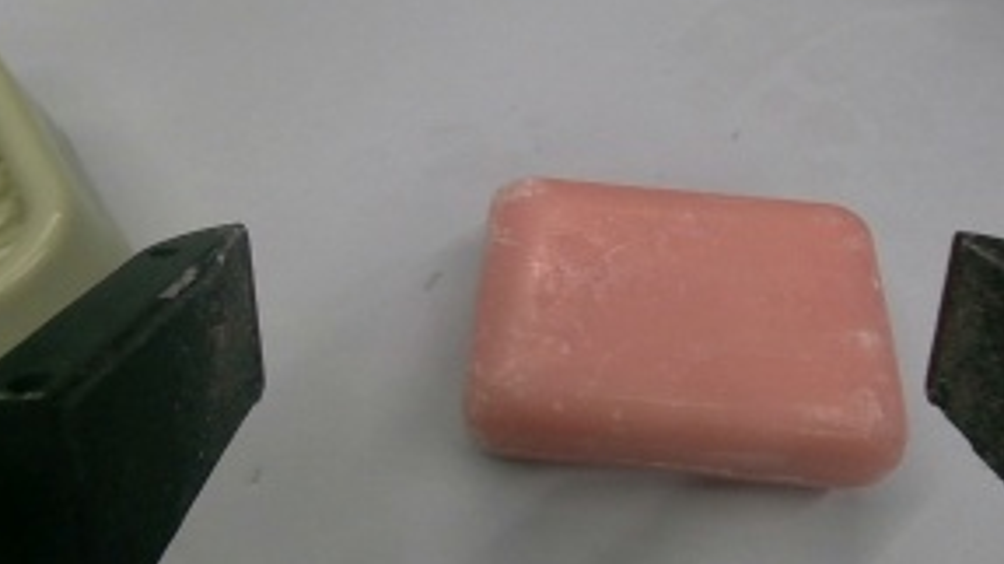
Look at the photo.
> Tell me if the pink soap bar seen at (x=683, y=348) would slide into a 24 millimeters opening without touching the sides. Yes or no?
no
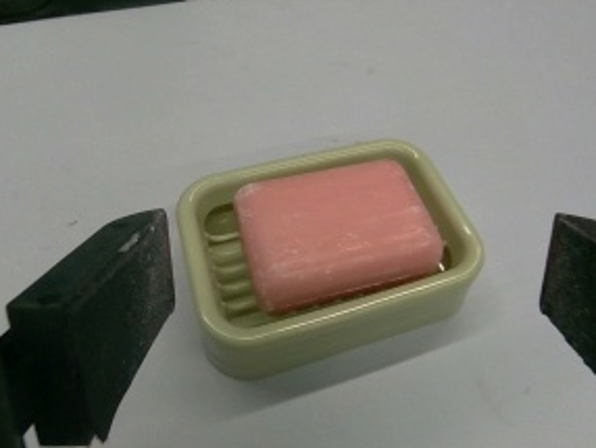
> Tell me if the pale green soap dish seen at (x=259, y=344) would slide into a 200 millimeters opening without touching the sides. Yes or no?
yes
